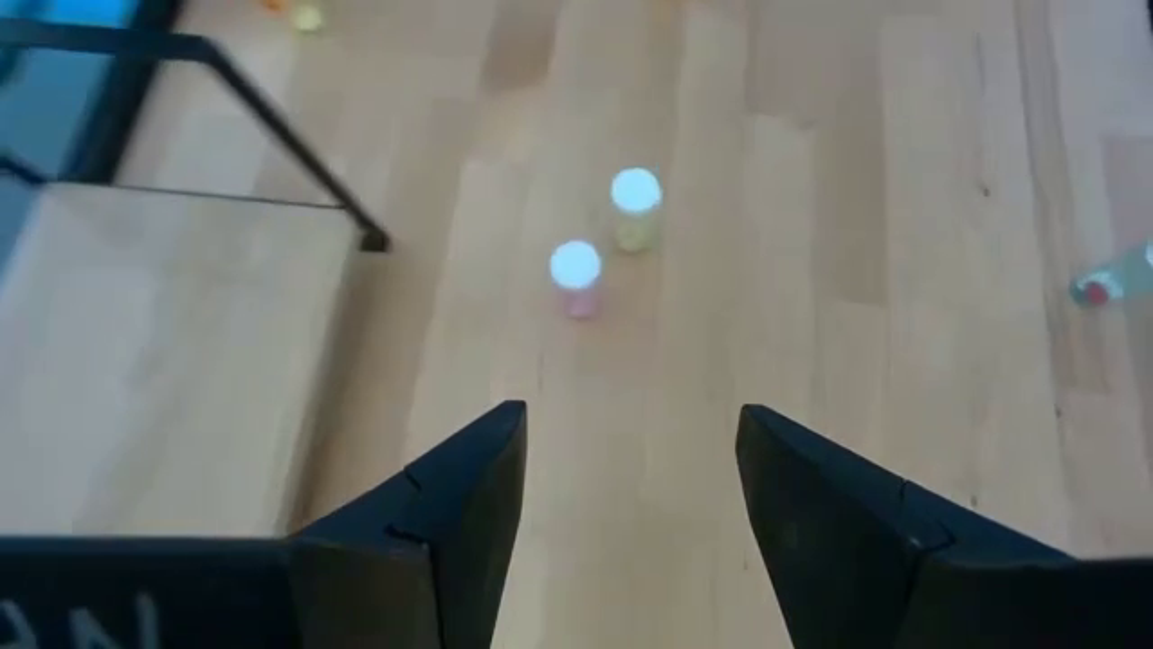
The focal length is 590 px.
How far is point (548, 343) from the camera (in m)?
0.360
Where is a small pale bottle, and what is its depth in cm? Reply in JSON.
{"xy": [638, 197], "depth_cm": 31.7}
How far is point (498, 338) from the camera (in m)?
0.362
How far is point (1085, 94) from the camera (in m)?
0.398
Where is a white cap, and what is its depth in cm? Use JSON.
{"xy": [573, 264], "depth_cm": 30.6}
